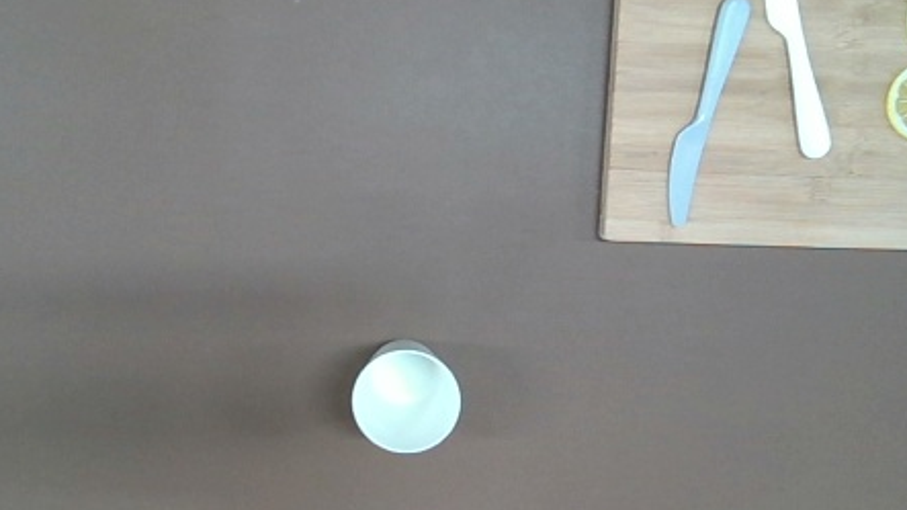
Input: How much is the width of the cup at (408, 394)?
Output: ~3.0 inches
